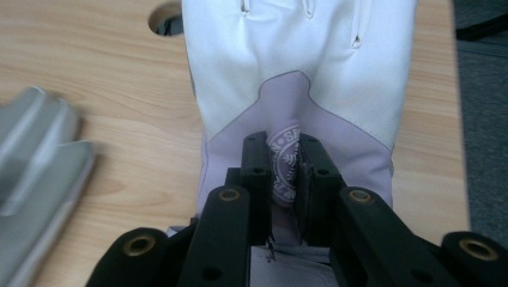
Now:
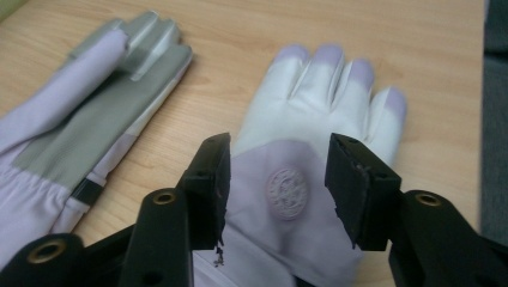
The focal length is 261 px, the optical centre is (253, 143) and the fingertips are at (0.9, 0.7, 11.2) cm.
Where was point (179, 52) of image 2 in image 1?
[73, 156]
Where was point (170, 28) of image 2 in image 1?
[63, 112]
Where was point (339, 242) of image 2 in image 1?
out of view
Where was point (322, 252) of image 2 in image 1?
out of view
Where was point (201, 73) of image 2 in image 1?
[113, 174]
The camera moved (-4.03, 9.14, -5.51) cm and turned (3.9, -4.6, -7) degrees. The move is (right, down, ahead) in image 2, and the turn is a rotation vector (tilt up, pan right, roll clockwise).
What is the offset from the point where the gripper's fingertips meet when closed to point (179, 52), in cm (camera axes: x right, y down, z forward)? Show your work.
Same point in image 1: (73, 156)
Lens distortion: small
With the camera's turn undone = (73, 156) rotated by (-3.9, 4.6, 7) degrees = (101, 153)
Shift in y = 153 - 52 = 101 px
Pixels from centre = 153 - 143 = 10 px
Depth = (focal length * move down - pixels from centre * move ahead) / shift = (261 * 9.14 - 10 * (-5.51)) / 101 = (2385.54 - (-55.1)) / 101 = 2440.64 / 101 = 24.2 cm
Right of the camera = (x - centre x) * depth / focal length = (179 - 253) * 24.2 / 261 = -6.9 cm
Down from the camera = (y - centre y) * depth / focal length = (52 - 143) * 24.2 / 261 = -8.4 cm
From the fingertips = (right, down, depth) - fingertips = (-6.9, -8.4, 24.2) - (0.9, 0.7, 11.2) = (-7.8, -9.1, 13.0) cm
Between the fingers? no
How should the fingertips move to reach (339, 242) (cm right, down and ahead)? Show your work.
Same point in image 1: out of view, so can't triangulate
Depth by eye: about 13.4 cm
Right of the camera = (x - centre x) * depth / focal length = (339 - 253) * 13.4 / 261 = 4.4 cm
Down from the camera = (y - centre y) * depth / focal length = (242 - 143) * 13.4 / 261 = 5.1 cm
From the fingertips = (right, down, depth) - fingertips = (4.4, 5.1, 13.4) - (0.9, 0.7, 11.2) = (3.5, 4.4, 2.2) cm
Between the fingers? no
